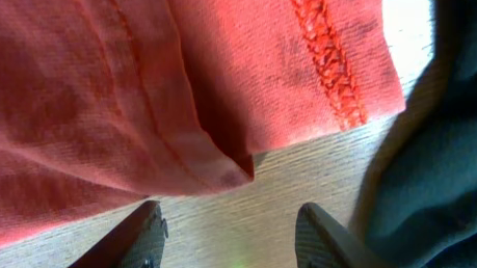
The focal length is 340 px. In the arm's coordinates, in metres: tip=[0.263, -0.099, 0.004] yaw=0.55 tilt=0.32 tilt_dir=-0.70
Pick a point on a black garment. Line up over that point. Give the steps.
Black garment: pixel (468, 217)
Going straight down, the gripper lands at: (223, 178)
Error right in the picture ~ 0.076 m
Error up in the picture ~ -0.010 m
Picture right, in the arm's axes = (cos(yaw), sin(yaw)) = (cos(0.55), sin(0.55)) = (0.853, 0.523)
Picture up, in the arm's axes = (-sin(yaw), cos(yaw)) = (-0.523, 0.853)
Move = error right * picture right + error up * picture up = 0.076 * (0.853, 0.523) + (-0.010) * (-0.523, 0.853) = (0.070, 0.031) m
Target = tip + move = (0.263, -0.099) + (0.070, 0.031) = (0.333, -0.068) m
Length of the move = sqrt(0.070**2 + 0.031**2) = 0.077 m
Lined up before moving (within 0.02 m)? 0.077 >= 0.02, so no
